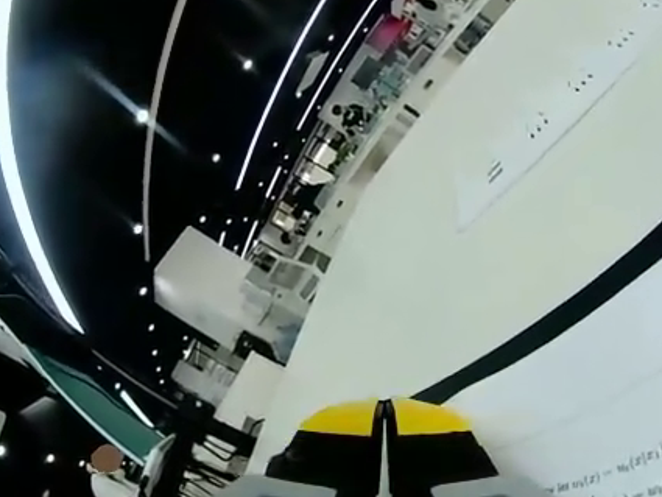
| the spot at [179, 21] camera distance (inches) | 80.1 |
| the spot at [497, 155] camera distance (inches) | 7.4 |
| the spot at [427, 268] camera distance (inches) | 7.9 |
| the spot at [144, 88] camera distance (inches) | 93.9 |
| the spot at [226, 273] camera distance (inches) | 176.5 |
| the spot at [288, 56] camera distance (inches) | 169.6 |
